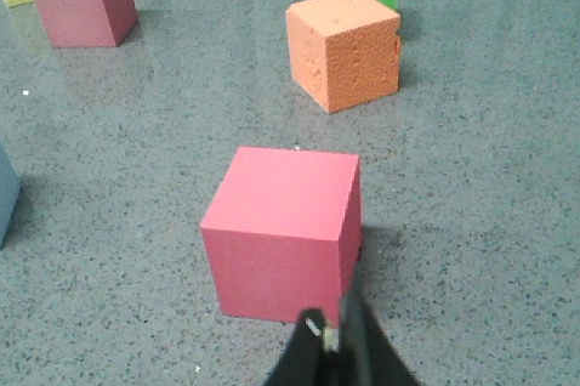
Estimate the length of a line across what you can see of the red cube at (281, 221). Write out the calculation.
Actual size ≈ 8.3 cm
Opposite edges: (273, 320), (288, 150)
Apparent size = √((288 − 273)² + (320 − 150)²) = 171 px
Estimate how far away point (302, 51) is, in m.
0.438
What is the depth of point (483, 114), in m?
0.423
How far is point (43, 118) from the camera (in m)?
0.449
